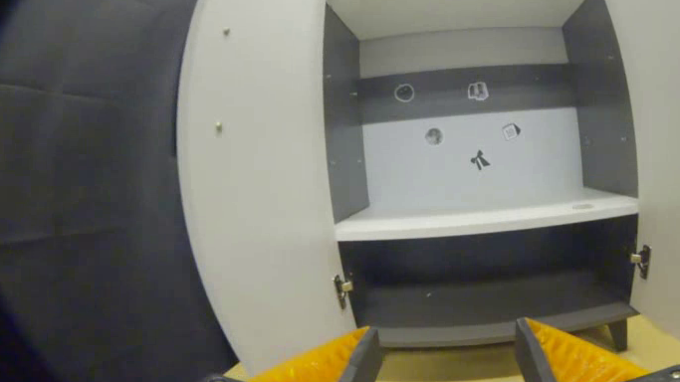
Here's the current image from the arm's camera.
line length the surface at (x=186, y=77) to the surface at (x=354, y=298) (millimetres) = 481
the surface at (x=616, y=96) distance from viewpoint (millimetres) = 357
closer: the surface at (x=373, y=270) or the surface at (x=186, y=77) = surface at (x=186, y=77)
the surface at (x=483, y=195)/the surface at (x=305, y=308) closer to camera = surface at (x=305, y=308)
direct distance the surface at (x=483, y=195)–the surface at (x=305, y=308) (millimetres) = 493
